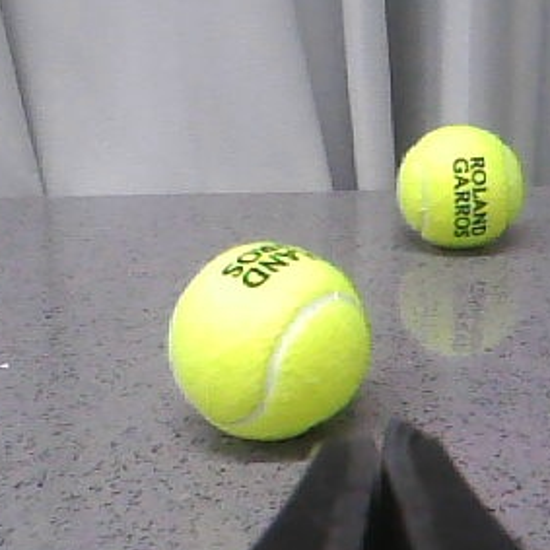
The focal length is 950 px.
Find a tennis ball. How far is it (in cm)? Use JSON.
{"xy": [269, 333], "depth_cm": 30.0}
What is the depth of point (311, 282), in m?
0.313
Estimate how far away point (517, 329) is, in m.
0.424
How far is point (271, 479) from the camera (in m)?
0.311
